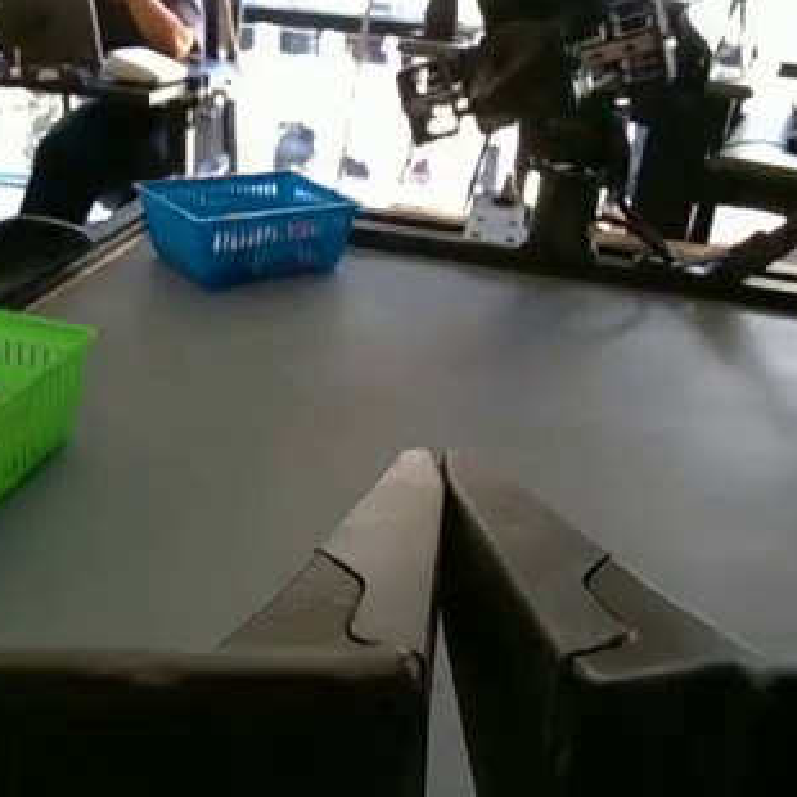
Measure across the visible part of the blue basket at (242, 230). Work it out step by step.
Physical size ≈ 15.9 cm
Edge pixels: (150, 236), (351, 223)
Apparent size = √((351 - 150)² + (236 - 223)²) = 201 px
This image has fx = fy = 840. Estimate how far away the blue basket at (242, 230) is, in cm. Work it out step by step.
Depth = focal length × physical size / apparent size = 840 × 15.9 / 201 = 66.4 cm
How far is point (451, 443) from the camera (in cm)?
45.3
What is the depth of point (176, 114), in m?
2.28
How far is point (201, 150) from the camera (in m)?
2.47
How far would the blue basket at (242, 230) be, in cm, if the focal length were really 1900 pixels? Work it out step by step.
Depth = focal length × physical size / apparent size = 1900 × 15.9 / 201 = 150.3 cm
